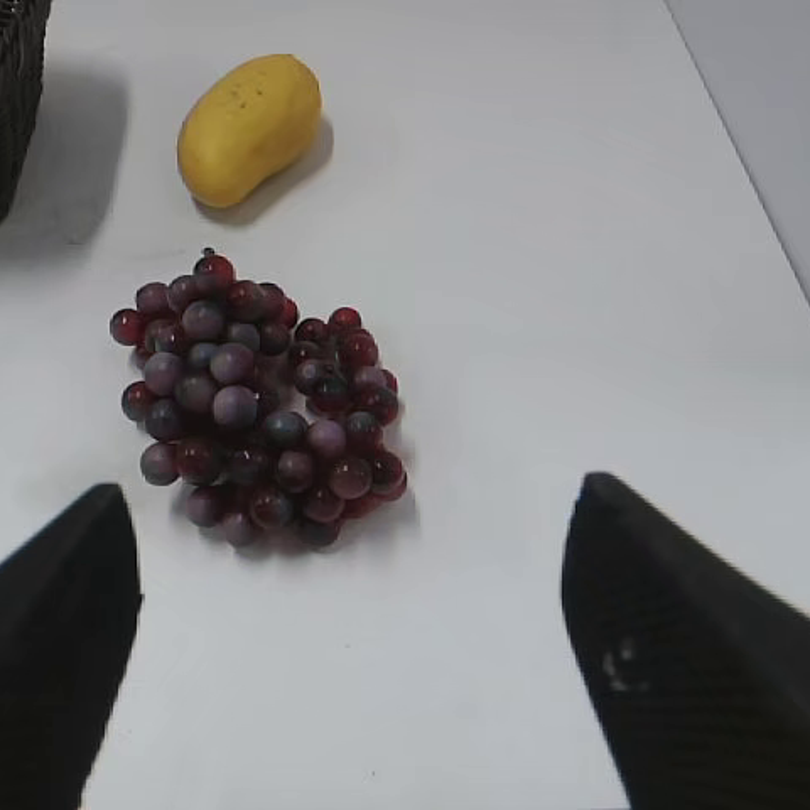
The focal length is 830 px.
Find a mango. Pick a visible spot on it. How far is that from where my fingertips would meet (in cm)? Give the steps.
Where the fingertips would meet: pixel (356, 548), depth ≈ 12.1 cm
Mango: pixel (250, 129), depth ≈ 45.1 cm
Ahead = object depth - fingertip depth = 45.1 - 12.1 = 33.0 cm
Right of the fingertips ≈ -6.1 cm
Down from the fingertips ≈ -15.9 cm
Total distance = √(ahead² + right² + down²) = √(33.0² + (-6.1)² + (-15.9)²) = 37.1 cm
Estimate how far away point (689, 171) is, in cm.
51.5
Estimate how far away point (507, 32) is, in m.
0.60
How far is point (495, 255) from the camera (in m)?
0.47
